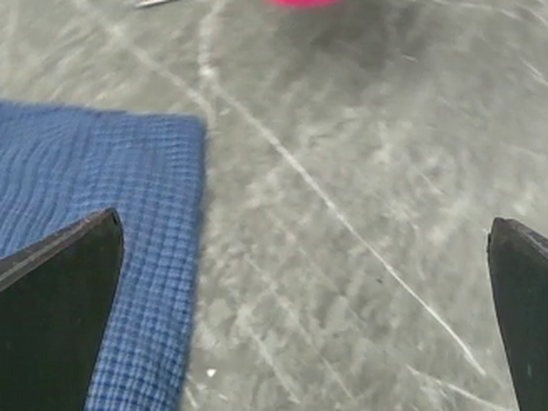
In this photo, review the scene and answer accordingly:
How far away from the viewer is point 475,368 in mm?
417

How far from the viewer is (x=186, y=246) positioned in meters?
0.47

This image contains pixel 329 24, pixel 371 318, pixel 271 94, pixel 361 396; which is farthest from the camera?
pixel 329 24

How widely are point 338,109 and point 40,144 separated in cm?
24.0

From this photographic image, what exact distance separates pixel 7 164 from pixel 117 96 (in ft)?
0.44

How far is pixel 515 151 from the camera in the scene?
51.3 centimetres

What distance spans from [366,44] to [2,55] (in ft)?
1.15

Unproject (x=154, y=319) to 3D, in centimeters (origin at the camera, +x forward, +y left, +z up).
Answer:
(43.7, 7.6, -7.3)

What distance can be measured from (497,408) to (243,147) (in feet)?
0.90

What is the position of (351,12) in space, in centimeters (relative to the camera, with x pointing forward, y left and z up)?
(63.1, -7.7, 19.1)

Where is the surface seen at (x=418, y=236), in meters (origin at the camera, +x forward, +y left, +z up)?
(0.477, -0.107, -0.022)

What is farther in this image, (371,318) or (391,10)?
(391,10)

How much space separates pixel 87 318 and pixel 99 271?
0.01 meters

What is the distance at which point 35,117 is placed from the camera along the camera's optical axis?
0.56 m

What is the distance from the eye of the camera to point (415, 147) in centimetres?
52.5

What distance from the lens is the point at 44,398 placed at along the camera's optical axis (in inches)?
4.61

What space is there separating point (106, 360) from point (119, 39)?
0.35 metres

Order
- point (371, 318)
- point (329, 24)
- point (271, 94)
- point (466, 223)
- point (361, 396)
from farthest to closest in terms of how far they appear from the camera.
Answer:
point (329, 24), point (271, 94), point (466, 223), point (371, 318), point (361, 396)

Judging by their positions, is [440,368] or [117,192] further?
[117,192]

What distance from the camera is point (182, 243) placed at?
47.1 cm

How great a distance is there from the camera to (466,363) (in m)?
0.42

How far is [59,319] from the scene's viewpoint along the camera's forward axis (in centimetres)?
12.2

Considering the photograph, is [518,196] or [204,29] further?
[204,29]
